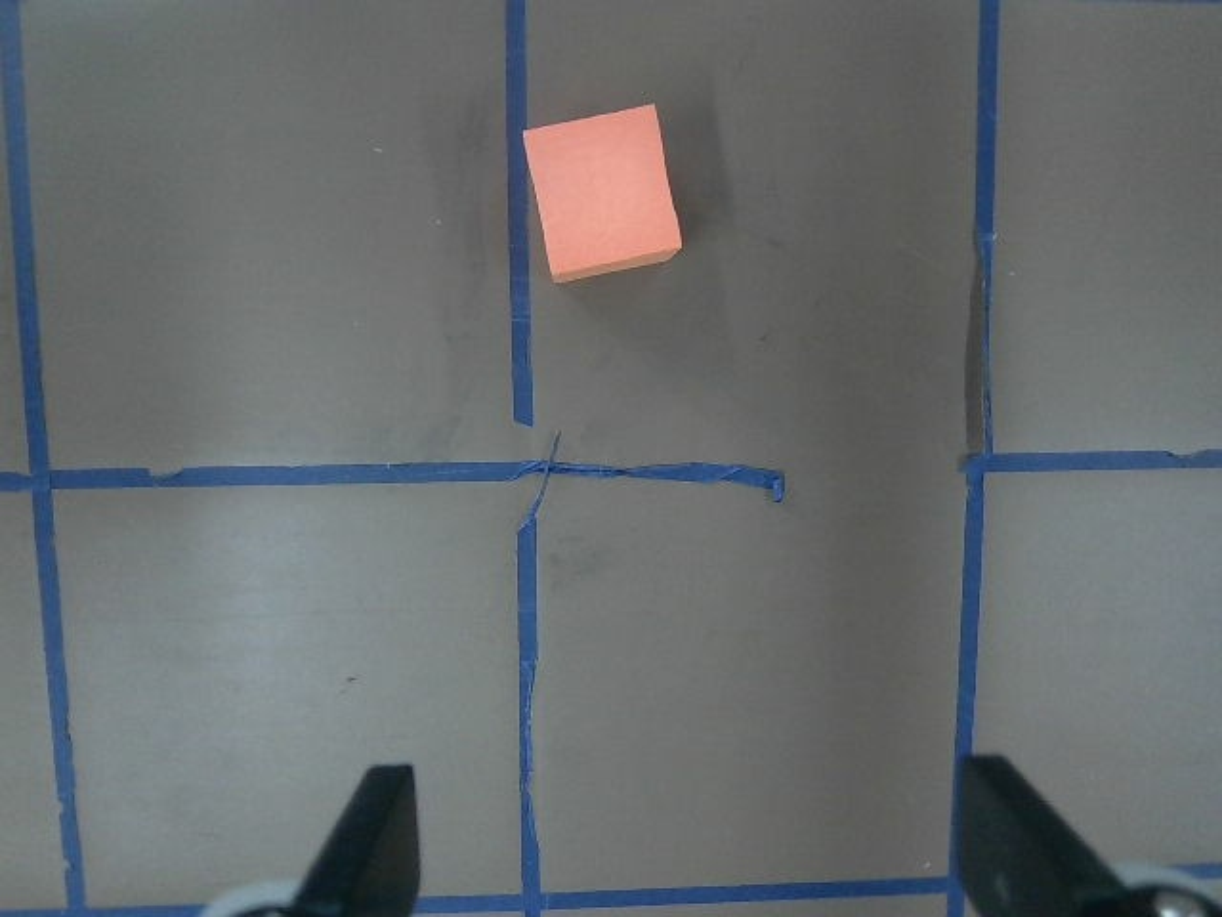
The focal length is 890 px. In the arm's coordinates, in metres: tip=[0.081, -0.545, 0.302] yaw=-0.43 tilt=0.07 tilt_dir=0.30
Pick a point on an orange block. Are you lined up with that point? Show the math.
Orange block: pixel (602, 191)
Spot straight below the gripper: (611, 540)
Gap right in the picture ≈ -0.003 m
Gap up in the picture ≈ 0.164 m
Picture right, in the arm's axes = (cos(yaw), sin(yaw)) = (cos(-0.43), sin(-0.43)) = (0.909, -0.417)
Picture up, in the arm's axes = (-sin(yaw), cos(yaw)) = (0.417, 0.909)
Move = gap right * picture right + gap up * picture up = -0.003 * (0.909, -0.417) + 0.164 * (0.417, 0.909) = (0.066, 0.150) m
Goal = tip + move = (0.081, -0.545) + (0.066, 0.150) = (0.147, -0.395) m
Length of the move = sqrt(0.066^2 + 0.150^2) = 0.164 m
Lined up (within 0.02 m)? 0.164 >= 0.02, so no
